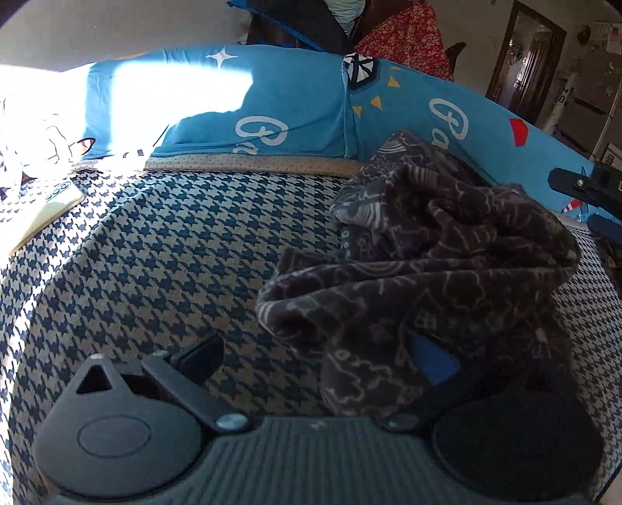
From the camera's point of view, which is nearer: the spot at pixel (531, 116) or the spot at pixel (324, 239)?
the spot at pixel (324, 239)

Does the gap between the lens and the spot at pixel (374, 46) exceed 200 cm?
no

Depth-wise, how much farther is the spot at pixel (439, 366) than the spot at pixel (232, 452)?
5.8 cm

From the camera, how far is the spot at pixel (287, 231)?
30.4 cm

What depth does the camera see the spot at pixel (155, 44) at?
68.7 cm

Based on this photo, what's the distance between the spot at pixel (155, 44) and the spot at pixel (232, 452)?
120.4 cm

